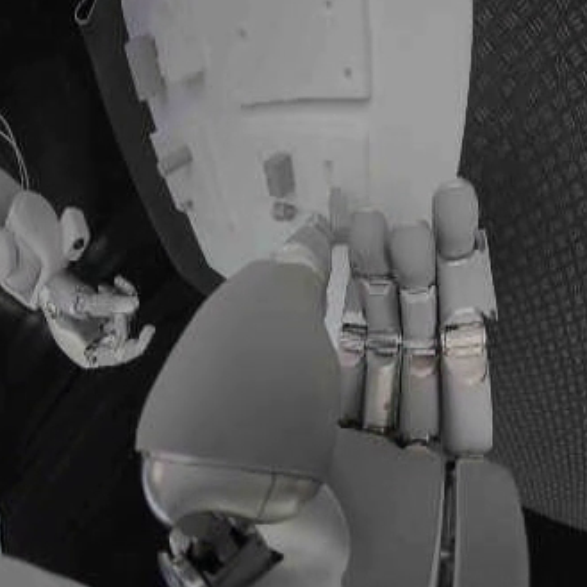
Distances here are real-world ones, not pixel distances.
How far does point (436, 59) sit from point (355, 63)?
0.039 m

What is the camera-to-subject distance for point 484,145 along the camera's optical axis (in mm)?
84

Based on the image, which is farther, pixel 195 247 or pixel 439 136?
pixel 195 247

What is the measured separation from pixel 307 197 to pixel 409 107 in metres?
0.085

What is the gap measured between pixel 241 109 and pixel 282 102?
0.045m

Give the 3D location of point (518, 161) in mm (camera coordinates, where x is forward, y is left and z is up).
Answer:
(75, -105, 50)

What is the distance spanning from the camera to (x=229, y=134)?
191mm

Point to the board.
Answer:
(305, 2)

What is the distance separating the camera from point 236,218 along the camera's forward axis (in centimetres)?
26.1

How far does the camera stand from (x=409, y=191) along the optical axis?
0.401 ft

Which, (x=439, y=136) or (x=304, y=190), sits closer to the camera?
(x=439, y=136)

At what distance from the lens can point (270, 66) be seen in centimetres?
12.4

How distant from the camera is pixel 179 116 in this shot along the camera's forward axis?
22.9cm

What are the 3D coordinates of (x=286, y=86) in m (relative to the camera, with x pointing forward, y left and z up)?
(0.126, 0.006, 0.101)

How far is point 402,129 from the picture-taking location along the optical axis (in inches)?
4.16

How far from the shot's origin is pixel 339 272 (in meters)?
0.195

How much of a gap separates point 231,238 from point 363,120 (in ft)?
0.718

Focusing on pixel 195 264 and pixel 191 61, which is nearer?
pixel 191 61
